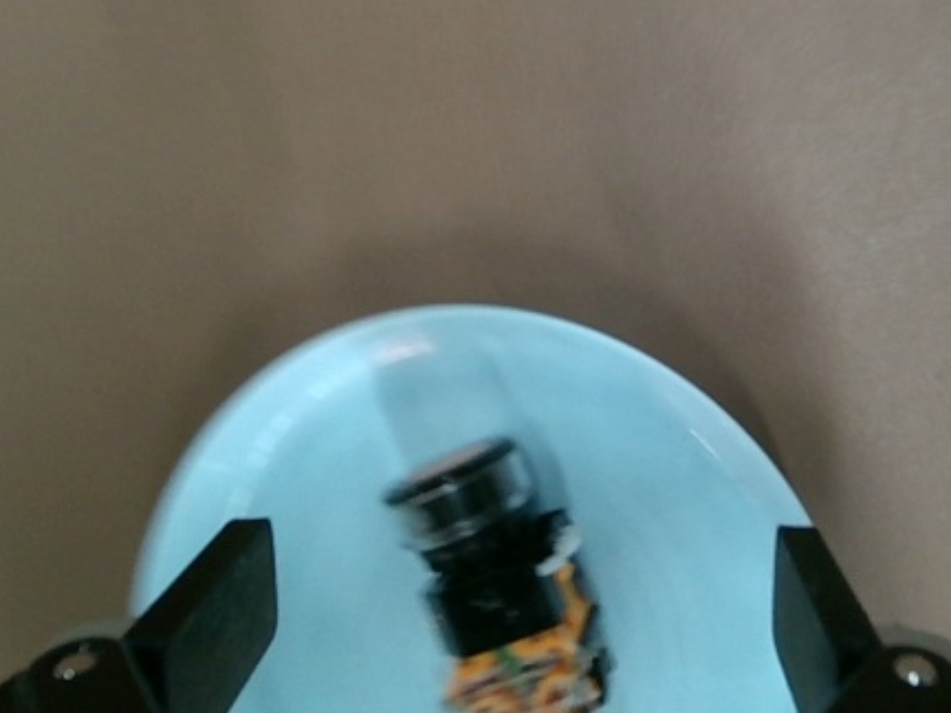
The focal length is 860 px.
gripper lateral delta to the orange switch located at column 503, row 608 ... left 0.8 centimetres
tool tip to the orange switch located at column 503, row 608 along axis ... 2.6 centimetres
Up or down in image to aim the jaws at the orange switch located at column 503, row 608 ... down
